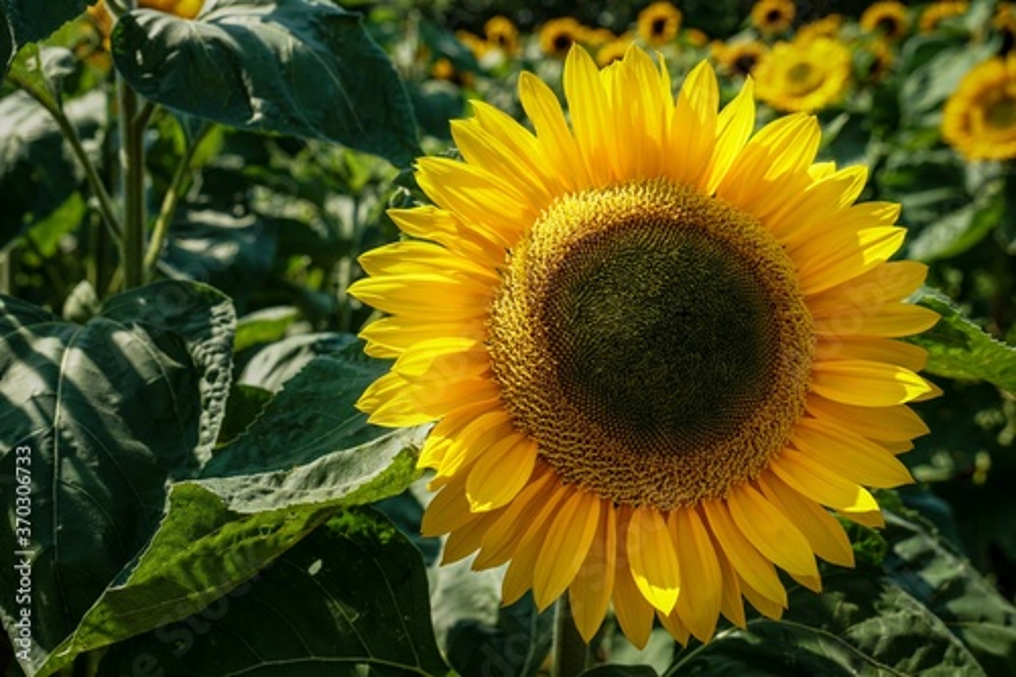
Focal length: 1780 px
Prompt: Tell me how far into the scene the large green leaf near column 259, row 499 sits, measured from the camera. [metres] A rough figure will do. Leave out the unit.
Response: 0.56

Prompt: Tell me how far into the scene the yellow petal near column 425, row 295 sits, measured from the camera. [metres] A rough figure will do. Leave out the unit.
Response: 0.58

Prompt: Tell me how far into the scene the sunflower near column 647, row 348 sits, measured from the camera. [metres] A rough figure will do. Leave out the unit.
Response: 0.58

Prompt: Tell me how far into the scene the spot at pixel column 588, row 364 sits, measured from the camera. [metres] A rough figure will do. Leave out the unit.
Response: 0.59

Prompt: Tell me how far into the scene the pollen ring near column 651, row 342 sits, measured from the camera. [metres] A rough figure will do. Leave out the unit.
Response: 0.59

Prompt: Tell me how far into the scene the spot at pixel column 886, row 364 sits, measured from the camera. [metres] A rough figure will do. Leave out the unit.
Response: 0.59

